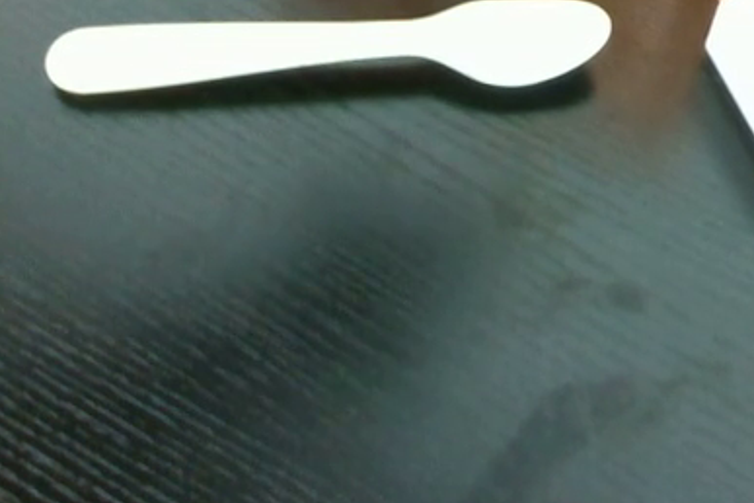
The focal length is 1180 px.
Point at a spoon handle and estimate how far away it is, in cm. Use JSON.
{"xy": [94, 61], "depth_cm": 33.6}
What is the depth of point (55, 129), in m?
0.325
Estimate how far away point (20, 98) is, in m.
0.329
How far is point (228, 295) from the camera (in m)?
0.304
